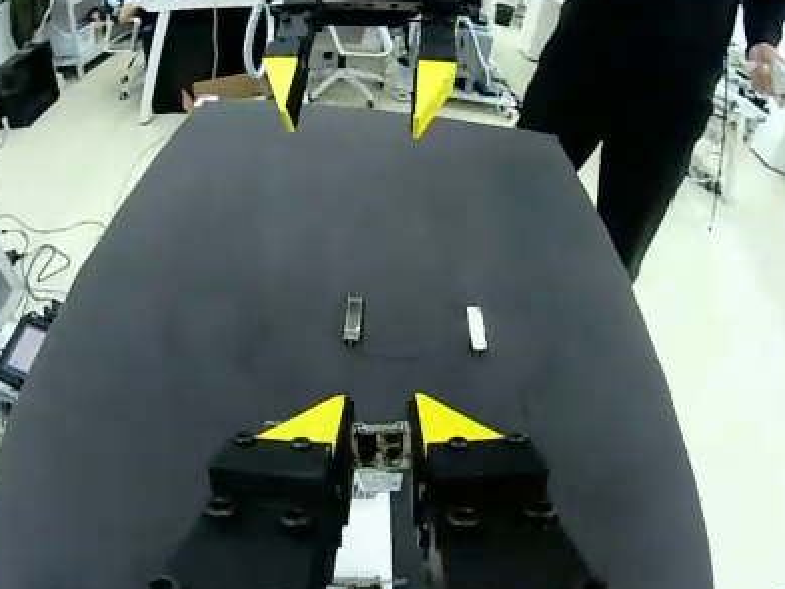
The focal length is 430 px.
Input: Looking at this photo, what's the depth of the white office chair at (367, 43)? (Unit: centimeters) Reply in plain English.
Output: That's 232.5 centimetres.
